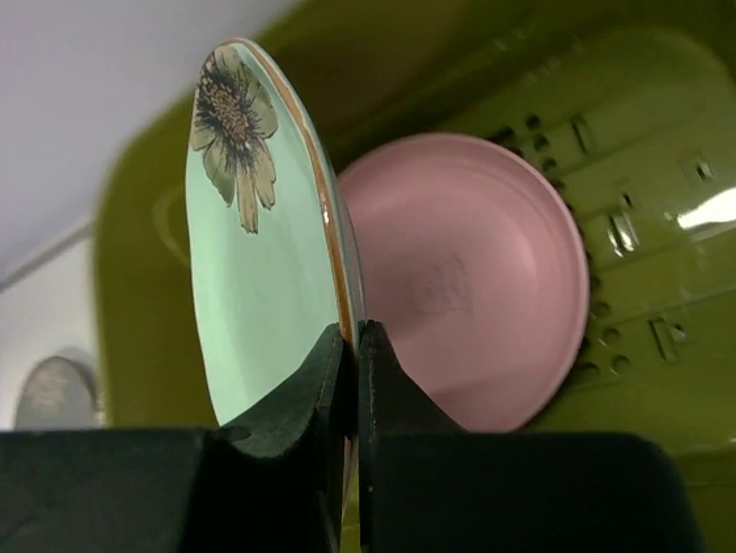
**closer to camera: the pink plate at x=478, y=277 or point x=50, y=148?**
The pink plate at x=478, y=277 is the nearer one.

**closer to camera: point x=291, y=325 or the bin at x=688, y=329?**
Point x=291, y=325 is the nearer one.

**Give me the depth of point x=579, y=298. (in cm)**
Its depth is about 27.4 cm.

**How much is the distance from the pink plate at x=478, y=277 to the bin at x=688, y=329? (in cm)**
It's about 11.3 cm.

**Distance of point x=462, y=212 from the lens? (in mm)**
Roughly 317 mm.

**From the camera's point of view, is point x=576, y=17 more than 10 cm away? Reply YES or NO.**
YES

